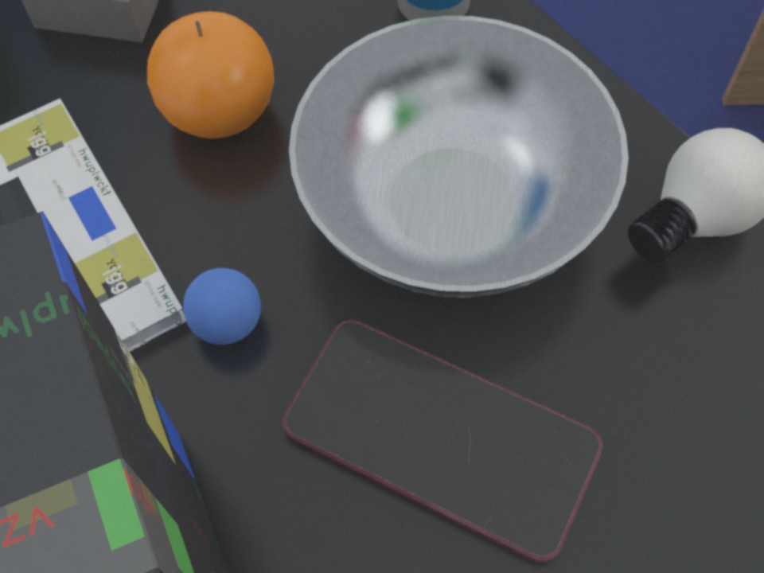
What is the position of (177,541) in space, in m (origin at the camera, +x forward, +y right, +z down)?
(0.313, -0.067, 0.083)

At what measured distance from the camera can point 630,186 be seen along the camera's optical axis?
1.819 ft

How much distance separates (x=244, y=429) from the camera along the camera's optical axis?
48.9 centimetres

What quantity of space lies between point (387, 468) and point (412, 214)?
15.0cm

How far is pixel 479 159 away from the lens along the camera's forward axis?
0.560 metres

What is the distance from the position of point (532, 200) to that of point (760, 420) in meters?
0.169

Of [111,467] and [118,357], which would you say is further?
[118,357]

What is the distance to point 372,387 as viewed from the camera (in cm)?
49.0

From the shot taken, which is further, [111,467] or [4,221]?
[4,221]

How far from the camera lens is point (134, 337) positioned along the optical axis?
50.5 cm

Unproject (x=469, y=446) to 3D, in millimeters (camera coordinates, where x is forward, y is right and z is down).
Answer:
(474, 44, 79)

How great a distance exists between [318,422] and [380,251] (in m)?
0.102

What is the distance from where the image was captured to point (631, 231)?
0.506 metres

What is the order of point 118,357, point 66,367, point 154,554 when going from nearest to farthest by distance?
point 154,554 → point 66,367 → point 118,357

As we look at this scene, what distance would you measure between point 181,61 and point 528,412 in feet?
0.867

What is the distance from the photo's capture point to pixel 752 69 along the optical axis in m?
1.551

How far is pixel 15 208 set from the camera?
537 millimetres
